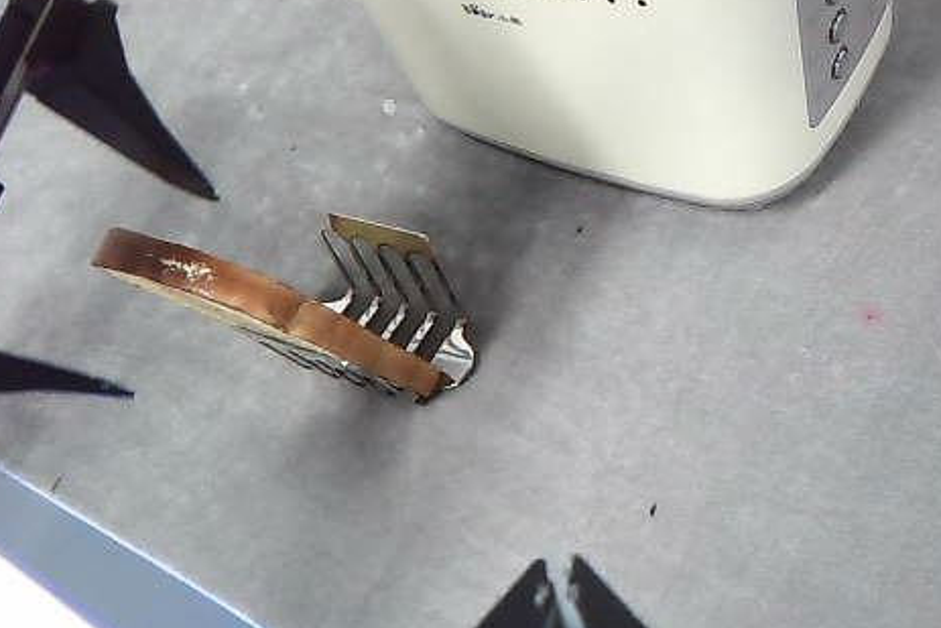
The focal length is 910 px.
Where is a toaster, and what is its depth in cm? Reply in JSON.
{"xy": [694, 61], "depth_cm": 36.5}
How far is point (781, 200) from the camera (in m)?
0.457
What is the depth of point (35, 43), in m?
0.333
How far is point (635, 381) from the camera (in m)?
0.440
